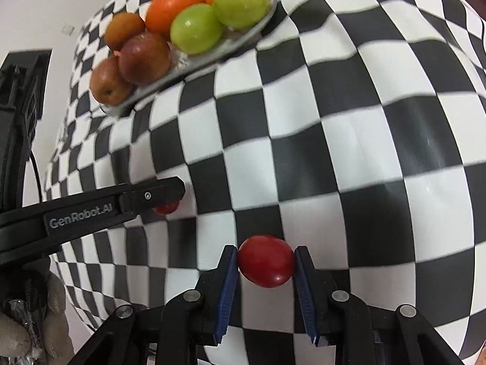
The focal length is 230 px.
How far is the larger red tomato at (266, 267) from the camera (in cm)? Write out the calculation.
True size ≈ 2.7 cm
Endpoints: (266, 235), (266, 287)
Size in pixels = 287 − 235 = 52 px
Depth = focal length × true size ÷ size in pixels = 230 × 2.7 ÷ 52 = 11.9 cm
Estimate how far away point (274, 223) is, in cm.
15.2
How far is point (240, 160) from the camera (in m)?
0.163
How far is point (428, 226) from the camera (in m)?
0.101
